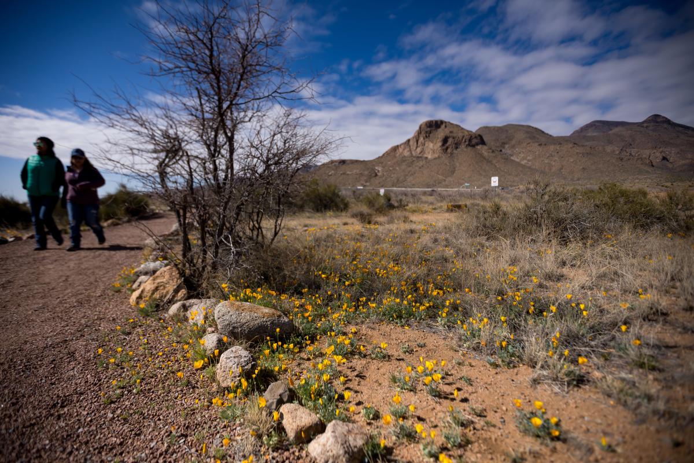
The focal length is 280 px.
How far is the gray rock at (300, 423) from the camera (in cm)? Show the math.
Edge pixels: (281, 423), (322, 423)
Physical size ~ 26.6 cm
Apparent size = 322 - 281 = 41 px
Distance from the camera = focal length * physical size / apparent size = 280 * 26.6 / 41 = 181.7 cm
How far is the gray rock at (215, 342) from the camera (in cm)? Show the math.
Edge pixels: (202, 346), (223, 337)
Physical size ~ 22.2 cm
Apparent size = sqrt((223 - 202)**2 + (346 - 337)**2) = 23 px
Distance from the camera = focal length * physical size / apparent size = 280 * 22.2 / 23 = 270.3 cm
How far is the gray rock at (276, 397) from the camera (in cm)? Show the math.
Edge pixels: (265, 404), (290, 389)
Physical size ~ 21.5 cm
Apparent size = sqrt((290 - 265)**2 + (404 - 389)**2) = 29 px
Distance from the camera = focal length * physical size / apparent size = 280 * 21.5 / 29 = 207.6 cm
